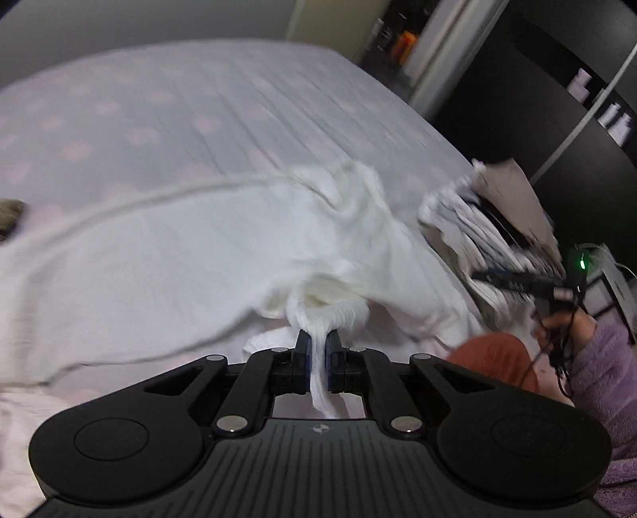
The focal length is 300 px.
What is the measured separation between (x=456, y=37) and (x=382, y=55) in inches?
73.91

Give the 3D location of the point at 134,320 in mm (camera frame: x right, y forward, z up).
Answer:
(-222, 289, -77)

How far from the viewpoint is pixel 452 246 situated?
492mm

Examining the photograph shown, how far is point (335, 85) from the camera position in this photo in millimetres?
839

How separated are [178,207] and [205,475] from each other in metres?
0.419

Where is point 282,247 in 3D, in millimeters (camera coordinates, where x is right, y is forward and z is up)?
(-55, 415, 12)

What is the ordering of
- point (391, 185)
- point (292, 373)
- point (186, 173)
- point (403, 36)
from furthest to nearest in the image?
point (403, 36)
point (391, 185)
point (186, 173)
point (292, 373)

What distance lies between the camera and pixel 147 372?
264 mm

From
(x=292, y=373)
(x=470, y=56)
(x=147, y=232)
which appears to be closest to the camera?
(x=292, y=373)

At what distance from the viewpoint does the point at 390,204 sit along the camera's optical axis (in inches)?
21.93

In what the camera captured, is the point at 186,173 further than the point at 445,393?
Yes

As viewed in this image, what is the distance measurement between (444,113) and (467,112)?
0.182 meters

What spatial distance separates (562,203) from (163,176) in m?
1.895

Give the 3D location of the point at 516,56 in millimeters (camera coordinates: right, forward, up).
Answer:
(1181, 1125, 1196)

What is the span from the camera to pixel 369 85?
948 mm

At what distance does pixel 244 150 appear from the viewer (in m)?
0.509

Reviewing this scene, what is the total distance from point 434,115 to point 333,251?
1.847 metres

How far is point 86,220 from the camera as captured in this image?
1.068 feet

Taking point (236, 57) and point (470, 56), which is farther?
point (470, 56)

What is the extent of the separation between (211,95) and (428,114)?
5.469ft

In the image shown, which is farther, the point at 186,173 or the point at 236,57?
the point at 236,57

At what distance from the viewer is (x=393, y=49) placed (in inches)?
106.15

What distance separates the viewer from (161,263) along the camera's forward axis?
339 millimetres
